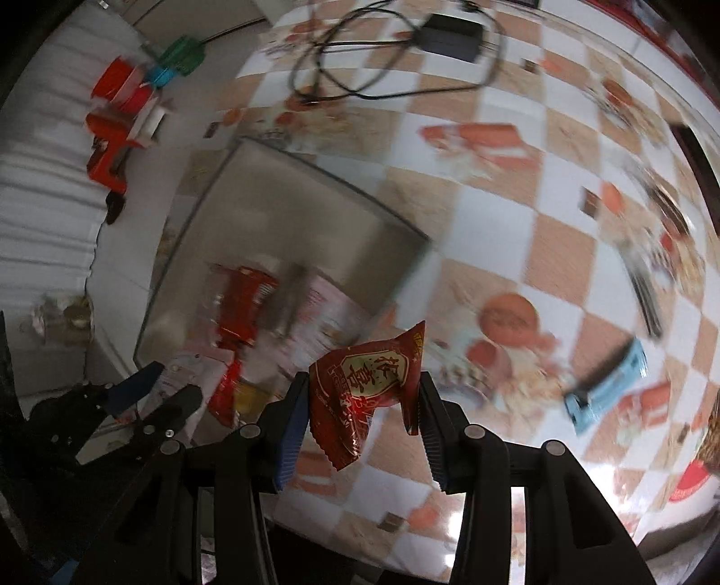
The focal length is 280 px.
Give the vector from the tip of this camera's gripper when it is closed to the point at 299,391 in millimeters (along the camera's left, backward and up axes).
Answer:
(25, 29, 4)

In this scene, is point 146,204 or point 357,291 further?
point 146,204

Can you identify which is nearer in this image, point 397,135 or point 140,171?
point 397,135

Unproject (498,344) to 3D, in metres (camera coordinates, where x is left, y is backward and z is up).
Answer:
(-0.107, -0.199, -0.031)

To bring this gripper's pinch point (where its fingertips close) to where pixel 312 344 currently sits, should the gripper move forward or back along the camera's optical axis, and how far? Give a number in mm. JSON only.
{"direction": "forward", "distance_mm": 98}

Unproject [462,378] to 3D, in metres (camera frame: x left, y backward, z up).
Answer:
(-0.079, -0.205, -0.058)

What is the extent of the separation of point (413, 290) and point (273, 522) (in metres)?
0.296

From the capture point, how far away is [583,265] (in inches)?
6.90

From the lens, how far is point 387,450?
218mm

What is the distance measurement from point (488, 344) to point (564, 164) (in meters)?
0.177

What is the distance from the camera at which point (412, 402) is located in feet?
0.341

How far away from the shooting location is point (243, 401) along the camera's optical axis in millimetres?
232

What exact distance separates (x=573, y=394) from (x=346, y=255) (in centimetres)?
23.2

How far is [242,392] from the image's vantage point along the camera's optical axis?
0.233 metres

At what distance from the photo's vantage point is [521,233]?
0.622 ft

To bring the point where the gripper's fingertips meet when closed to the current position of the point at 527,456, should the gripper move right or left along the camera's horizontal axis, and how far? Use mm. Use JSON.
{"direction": "right", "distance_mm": 50}

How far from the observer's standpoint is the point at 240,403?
23.2 cm

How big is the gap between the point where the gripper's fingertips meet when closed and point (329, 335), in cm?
10.1

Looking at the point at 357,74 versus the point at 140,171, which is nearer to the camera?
the point at 357,74

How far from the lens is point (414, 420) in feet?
0.341

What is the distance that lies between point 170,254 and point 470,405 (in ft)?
1.152

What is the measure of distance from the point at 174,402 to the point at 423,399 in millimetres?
137

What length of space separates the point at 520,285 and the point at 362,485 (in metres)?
0.227

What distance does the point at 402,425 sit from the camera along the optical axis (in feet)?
0.702

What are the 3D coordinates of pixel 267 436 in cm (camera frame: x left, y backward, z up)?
(2.8, -7.4, -4.0)
